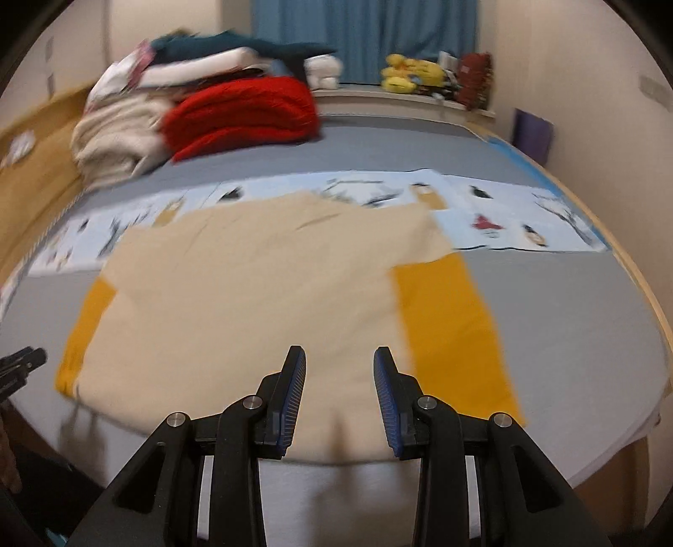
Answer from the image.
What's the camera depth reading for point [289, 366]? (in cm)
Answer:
10.0 centimetres.
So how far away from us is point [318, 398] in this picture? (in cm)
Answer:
Close to 23.1 centimetres.
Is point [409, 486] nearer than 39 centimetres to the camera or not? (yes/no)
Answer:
yes
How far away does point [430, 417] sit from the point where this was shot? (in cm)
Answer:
Maybe 7.0 centimetres.
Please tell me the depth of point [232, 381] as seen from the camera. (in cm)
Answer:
Around 23.7 centimetres.
